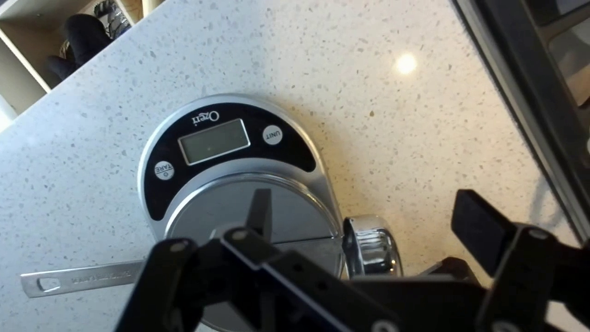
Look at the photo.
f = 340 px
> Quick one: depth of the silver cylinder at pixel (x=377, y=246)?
Approx. 203 mm
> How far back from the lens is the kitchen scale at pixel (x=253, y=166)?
Approx. 265 mm
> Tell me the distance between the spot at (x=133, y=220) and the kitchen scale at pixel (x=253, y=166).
Approx. 125 mm
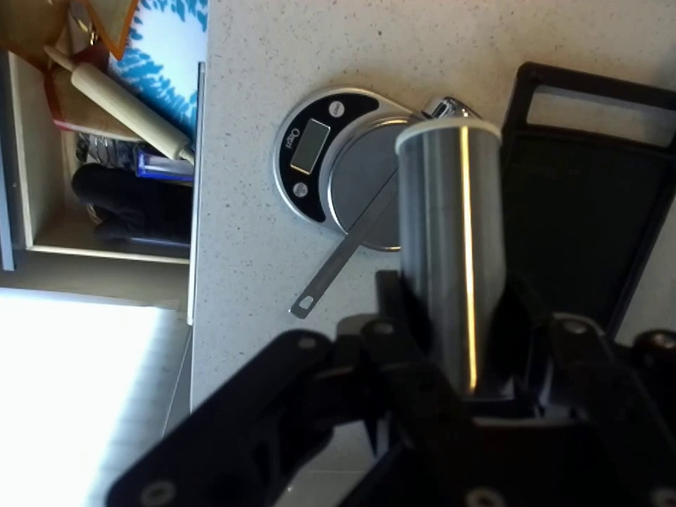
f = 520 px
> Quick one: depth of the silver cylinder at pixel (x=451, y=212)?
Approx. 154 mm
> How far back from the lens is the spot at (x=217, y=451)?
Approx. 88 mm
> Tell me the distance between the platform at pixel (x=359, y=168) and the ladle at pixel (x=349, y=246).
Approx. 85 mm
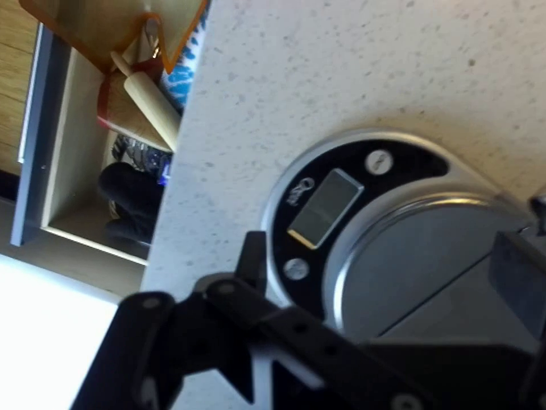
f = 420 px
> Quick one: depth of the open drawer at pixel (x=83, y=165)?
Approx. 1007 mm
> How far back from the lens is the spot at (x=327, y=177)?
Approx. 264 mm
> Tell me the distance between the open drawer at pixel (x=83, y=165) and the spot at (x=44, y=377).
Approx. 466 mm
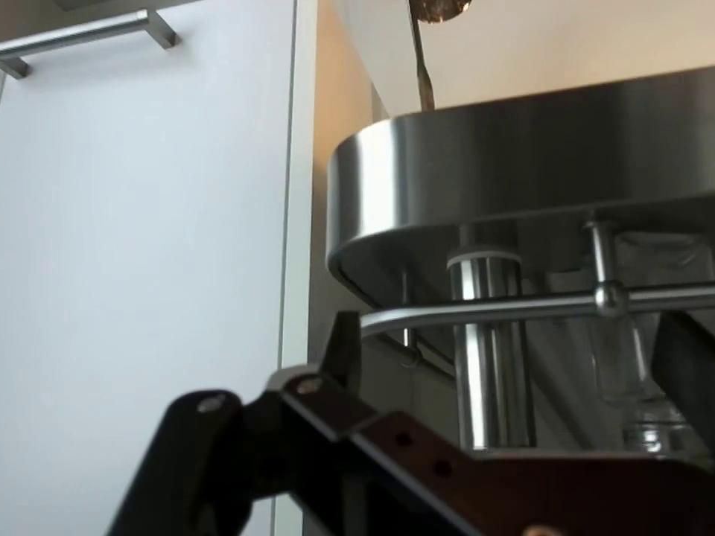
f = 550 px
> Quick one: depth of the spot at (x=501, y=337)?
Approx. 220 mm
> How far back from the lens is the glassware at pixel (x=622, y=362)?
Approx. 197 mm
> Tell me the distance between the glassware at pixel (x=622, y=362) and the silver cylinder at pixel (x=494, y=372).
Approx. 49 mm
